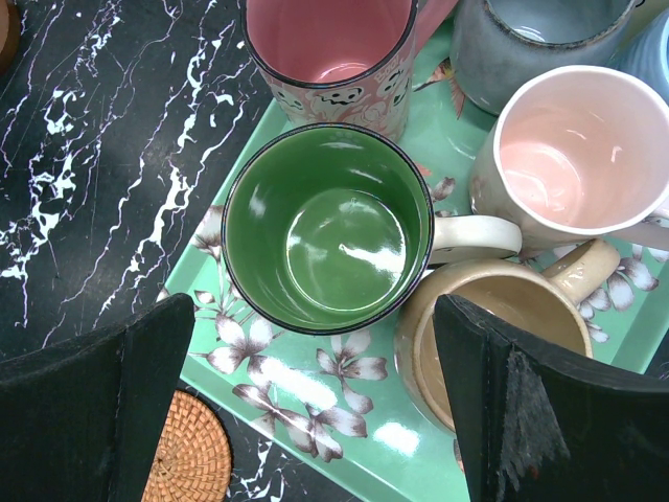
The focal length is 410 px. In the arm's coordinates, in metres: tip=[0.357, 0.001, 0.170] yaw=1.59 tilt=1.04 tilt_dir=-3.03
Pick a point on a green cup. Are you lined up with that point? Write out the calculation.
Green cup: at (332, 232)
Spot straight below the gripper: (348, 309)
Error right in the image ~ -0.010 m
Error up in the image ~ 0.054 m
Image right, in the arm's axes = (cos(yaw), sin(yaw)) = (cos(1.59), sin(1.59)) = (-0.019, 1.000)
Image up, in the arm's axes = (-sin(yaw), cos(yaw)) = (-1.000, -0.019)
Move = error right * image right + error up * image up = -0.010 * (-0.019, 1.000) + 0.054 * (-1.000, -0.019) = (-0.054, -0.011) m
New position = tip + move = (0.357, 0.001) + (-0.054, -0.011) = (0.303, -0.010) m
Length of the move = sqrt((-0.054)**2 + (-0.011)**2) = 0.055 m
Lined up (within 0.02 m)? 0.055 >= 0.02, so no
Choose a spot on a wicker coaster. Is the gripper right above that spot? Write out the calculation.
Wicker coaster: at (191, 468)
Spot straight below the gripper: (348, 309)
Error right in the image ~ -0.117 m
Error up in the image ~ -0.114 m
Image right, in the arm's axes = (cos(yaw), sin(yaw)) = (cos(1.59), sin(1.59)) = (-0.019, 1.000)
Image up, in the arm's axes = (-sin(yaw), cos(yaw)) = (-1.000, -0.019)
Move = error right * image right + error up * image up = -0.117 * (-0.019, 1.000) + (-0.114) * (-1.000, -0.019) = (0.116, -0.115) m
New position = tip + move = (0.357, 0.001) + (0.116, -0.115) = (0.473, -0.114) m
Length of the move = sqrt(0.116**2 + (-0.115)**2) = 0.163 m
Lined up (within 0.02 m)? 0.163 >= 0.02, so no
